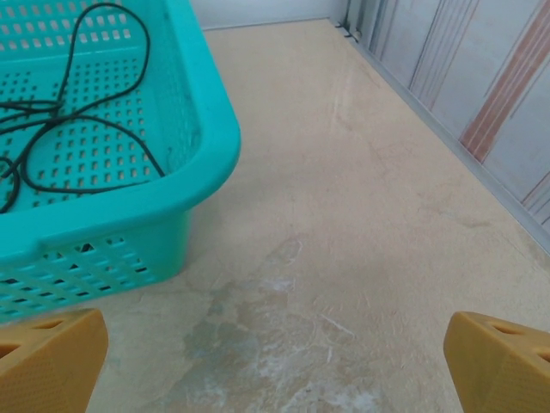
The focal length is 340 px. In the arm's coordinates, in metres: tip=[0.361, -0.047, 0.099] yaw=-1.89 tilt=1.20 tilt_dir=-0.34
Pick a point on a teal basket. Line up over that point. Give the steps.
Teal basket: pixel (113, 249)
Where the gripper would land: (270, 399)
Gap right in the picture ≈ -0.064 m
Gap up in the picture ≈ 0.039 m
Picture right, in the arm's axes = (cos(yaw), sin(yaw)) = (cos(-1.89), sin(-1.89)) = (-0.314, -0.949)
Picture up, in the arm's axes = (-sin(yaw), cos(yaw)) = (0.949, -0.314)
Move = gap right · picture right + gap up · picture up = -0.064 · (-0.314, -0.949) + 0.039 · (0.949, -0.314) = (0.057, 0.048) m
Goal = tip + move = (0.361, -0.047) + (0.057, 0.048) = (0.418, 0.001) m
Distance to move = √(0.057² + 0.048²) = 0.075 m
Lined up before moving (within 0.02 m)? 0.075 ≥ 0.02, so no
